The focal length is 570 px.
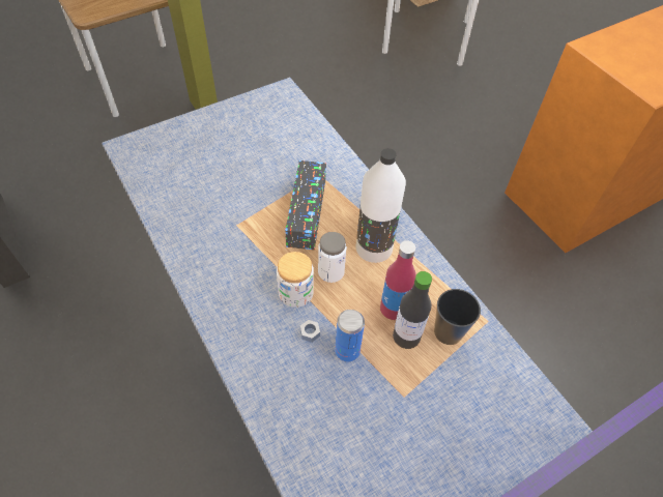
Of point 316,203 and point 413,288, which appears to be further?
point 316,203

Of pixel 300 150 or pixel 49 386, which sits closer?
pixel 300 150

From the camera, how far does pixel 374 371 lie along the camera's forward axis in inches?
45.98

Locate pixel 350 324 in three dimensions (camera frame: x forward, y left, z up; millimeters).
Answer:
(1078, -36, -145)

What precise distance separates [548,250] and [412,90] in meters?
1.026

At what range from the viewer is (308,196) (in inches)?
53.23

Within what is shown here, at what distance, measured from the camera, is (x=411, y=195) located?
2313 millimetres

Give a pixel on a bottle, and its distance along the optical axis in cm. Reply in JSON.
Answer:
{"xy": [398, 281], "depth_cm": 112.0}

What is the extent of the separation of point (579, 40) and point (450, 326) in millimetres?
1158

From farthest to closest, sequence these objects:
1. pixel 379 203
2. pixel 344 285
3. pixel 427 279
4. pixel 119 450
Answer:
pixel 119 450
pixel 344 285
pixel 379 203
pixel 427 279

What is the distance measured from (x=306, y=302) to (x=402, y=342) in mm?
226

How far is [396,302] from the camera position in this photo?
1.178 metres

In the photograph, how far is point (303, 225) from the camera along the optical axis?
4.267 ft

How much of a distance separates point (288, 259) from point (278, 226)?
21.2 cm

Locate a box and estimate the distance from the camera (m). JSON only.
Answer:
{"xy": [306, 205], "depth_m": 1.335}

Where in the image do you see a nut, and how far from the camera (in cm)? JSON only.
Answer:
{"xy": [308, 335], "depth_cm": 118.8}

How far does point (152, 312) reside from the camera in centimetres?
196.5

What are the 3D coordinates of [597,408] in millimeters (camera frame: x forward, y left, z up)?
(1807, -848, -511)

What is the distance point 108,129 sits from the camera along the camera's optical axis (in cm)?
248.6

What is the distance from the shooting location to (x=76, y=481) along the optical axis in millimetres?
1635
